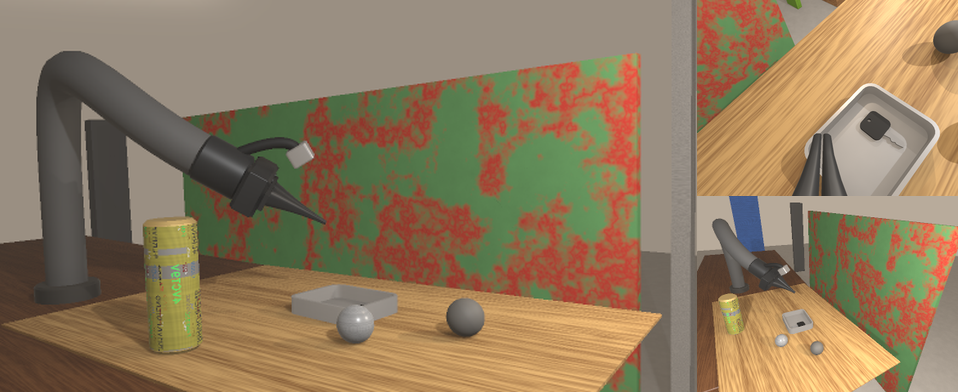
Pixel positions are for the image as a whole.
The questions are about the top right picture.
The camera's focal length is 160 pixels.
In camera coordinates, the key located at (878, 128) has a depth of 0.177 meters.
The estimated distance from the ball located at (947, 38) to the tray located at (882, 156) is 0.159 meters.
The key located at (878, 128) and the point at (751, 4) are 0.521 meters apart.
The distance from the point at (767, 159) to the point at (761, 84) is 0.110 meters.
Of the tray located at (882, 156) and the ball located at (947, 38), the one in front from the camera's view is the tray.
